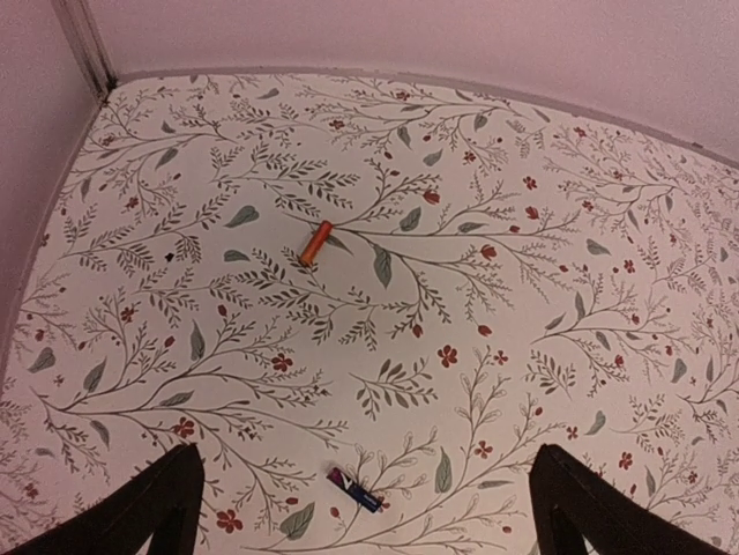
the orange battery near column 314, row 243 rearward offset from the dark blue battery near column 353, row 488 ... 3.0 inches.
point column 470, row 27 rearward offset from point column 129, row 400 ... 5.5 inches.
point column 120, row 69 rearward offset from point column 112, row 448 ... 7.3 inches.
